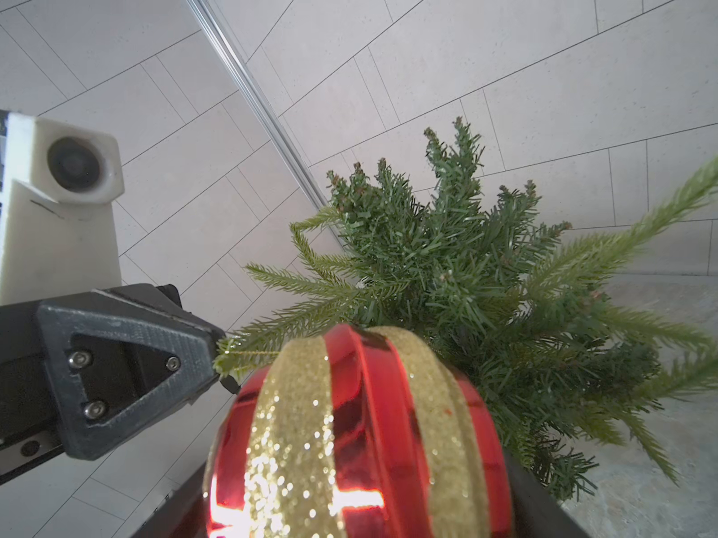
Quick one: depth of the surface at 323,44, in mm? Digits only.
566
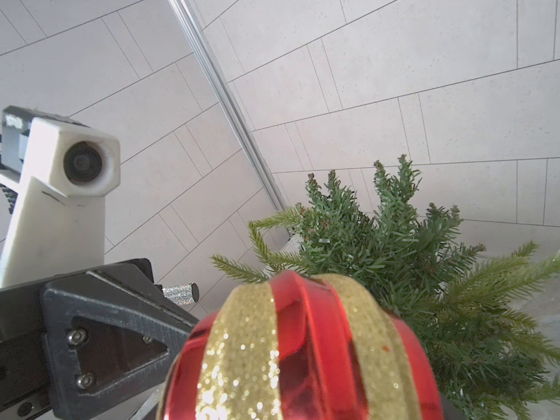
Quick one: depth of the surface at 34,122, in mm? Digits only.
159
